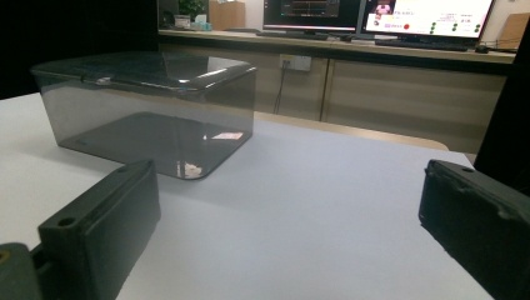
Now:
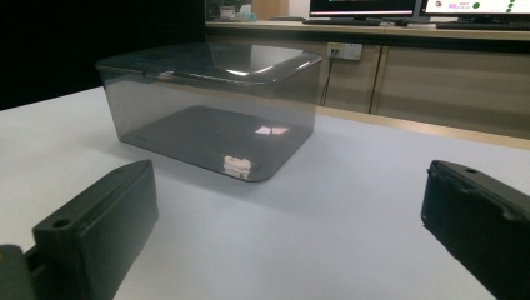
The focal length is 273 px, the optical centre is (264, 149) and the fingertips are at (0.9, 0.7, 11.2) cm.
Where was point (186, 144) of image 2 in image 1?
[127, 147]
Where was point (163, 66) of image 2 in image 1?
[101, 72]
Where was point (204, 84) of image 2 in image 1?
[141, 90]
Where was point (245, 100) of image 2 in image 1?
[179, 105]
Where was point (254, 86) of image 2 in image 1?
[187, 92]
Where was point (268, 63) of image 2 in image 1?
[204, 71]
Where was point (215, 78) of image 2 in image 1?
[150, 84]
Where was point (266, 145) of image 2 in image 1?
[202, 146]
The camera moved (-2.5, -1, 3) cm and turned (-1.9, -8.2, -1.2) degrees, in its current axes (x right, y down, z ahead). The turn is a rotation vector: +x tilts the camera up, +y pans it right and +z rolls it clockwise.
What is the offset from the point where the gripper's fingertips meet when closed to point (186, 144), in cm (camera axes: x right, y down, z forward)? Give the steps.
Match in image 1: (127, 147)
Lens distortion: small, but there's too little parallax to triangulate reliably
Depth ≈ 29.0 cm
Right of the camera = (x - centre x) * depth / focal length = (186 - 264) * 29.0 / 273 = -8.3 cm
Down from the camera = (y - centre y) * depth / focal length = (144 - 149) * 29.0 / 273 = -0.5 cm
Offset = (right, down, depth) - fingertips = (-8.3, -0.5, 29.0) - (0.9, 0.7, 11.2) = (-9.2, -1.2, 17.8) cm
Is that point where the fingertips would close? no
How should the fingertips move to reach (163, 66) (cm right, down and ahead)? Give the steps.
Match in image 1: (101, 72)
Lens distortion: small
Corrected for the turn = (101, 72) rotated by (1.9, 8.2, 1.2) degrees = (150, 65)
Disparity in x = 150 - 163 = -13 px
Pixels from centre = 150 - 264 = -114 px
Depth = (focal length * move right - pixels from centre * move ahead) / disparity = (273 * (-2.5) - (-114) * 3) / (-13) = (-682.5 - (-342)) / (-13) = -340.5 / (-13) = 26.2 cm
Right of the camera ≈ -9.8 cm
Down from the camera ≈ -8.1 cm
Offset = (right, down, depth) - fingertips = (-9.8, -8.1, 26.2) - (0.9, 0.7, 11.2) = (-10.7, -8.8, 15.0) cm
Is that point where the fingertips would close? no
